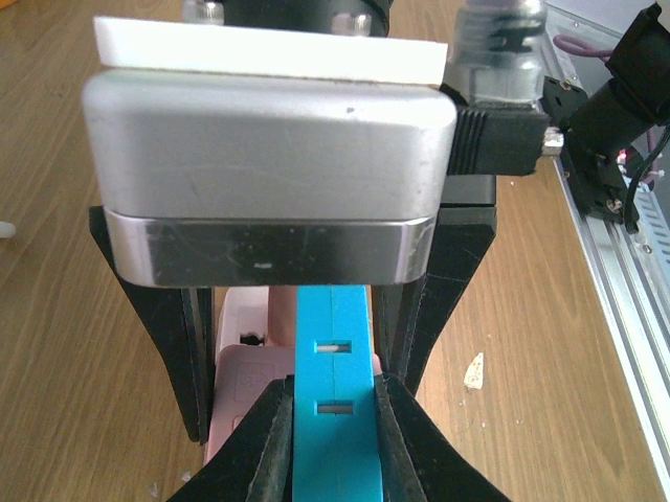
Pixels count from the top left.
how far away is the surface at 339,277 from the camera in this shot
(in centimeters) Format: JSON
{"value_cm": 6.1}
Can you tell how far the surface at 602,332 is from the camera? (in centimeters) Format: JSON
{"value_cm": 32.6}
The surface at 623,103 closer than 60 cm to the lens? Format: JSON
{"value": true}
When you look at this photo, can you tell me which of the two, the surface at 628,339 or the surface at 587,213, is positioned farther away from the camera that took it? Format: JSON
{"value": "surface at 587,213"}
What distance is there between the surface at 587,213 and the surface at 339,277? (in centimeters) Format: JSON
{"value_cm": 41.5}
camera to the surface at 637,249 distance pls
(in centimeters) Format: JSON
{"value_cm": 38.8}
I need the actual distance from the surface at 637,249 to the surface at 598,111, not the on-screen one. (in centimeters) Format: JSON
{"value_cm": 14.1}
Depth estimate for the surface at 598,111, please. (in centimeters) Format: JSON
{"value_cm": 40.3}
